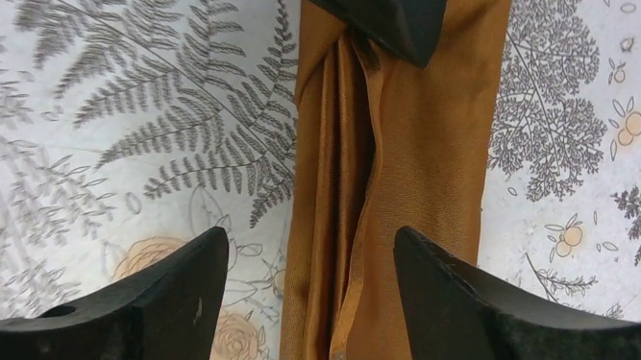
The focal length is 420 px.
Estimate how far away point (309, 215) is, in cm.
17.3
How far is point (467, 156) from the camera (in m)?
0.171
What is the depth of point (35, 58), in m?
0.159
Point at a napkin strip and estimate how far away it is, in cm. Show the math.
Pixel: (410, 171)
Opposite edges: (296, 173), (482, 186)
Span in the image = sqrt((482 - 296)^2 + (186 - 173)^2) = 186 px
Real span: about 7.9 cm
Depth = focal length * real span / span in the image = 420 * 7.9 / 186 = 17.8 cm
